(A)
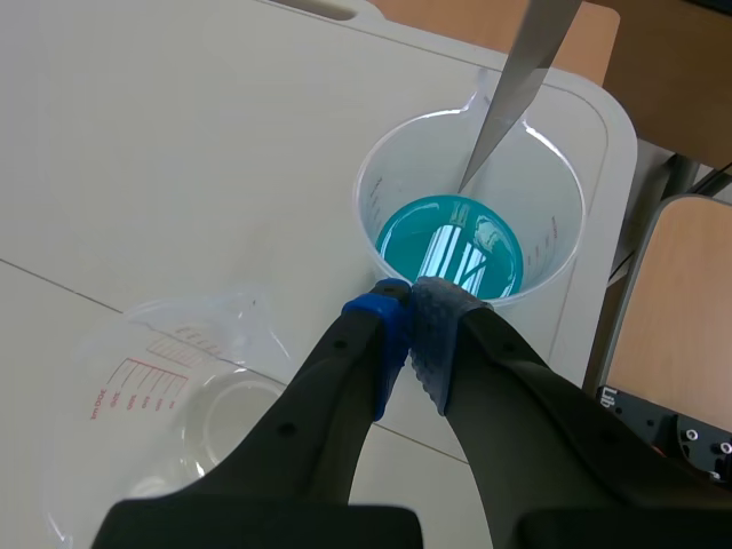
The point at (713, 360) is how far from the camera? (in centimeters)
about 45.4 cm
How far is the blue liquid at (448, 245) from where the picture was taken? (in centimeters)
about 24.4 cm
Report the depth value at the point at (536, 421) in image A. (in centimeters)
about 7.3 cm
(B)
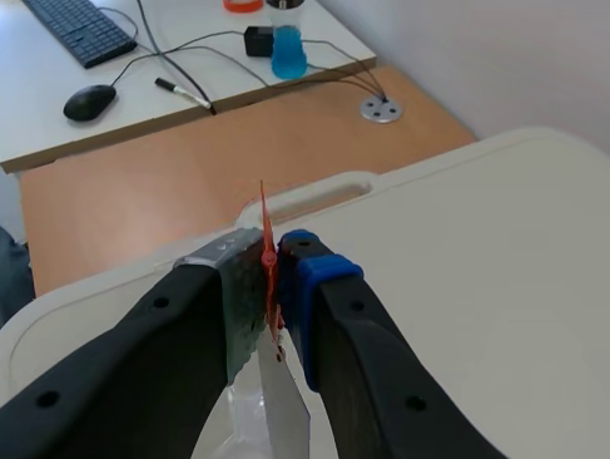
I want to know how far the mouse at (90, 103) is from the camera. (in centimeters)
about 86.5 cm
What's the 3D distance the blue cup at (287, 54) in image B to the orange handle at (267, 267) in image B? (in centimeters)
about 86.9 cm
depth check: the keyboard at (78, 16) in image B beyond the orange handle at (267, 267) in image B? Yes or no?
yes
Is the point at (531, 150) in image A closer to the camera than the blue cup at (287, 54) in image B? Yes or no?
yes
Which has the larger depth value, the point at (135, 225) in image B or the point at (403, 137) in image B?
the point at (403, 137) in image B
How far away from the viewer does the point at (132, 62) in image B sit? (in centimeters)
about 99.1 cm
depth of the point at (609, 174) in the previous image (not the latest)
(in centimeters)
about 28.1 cm
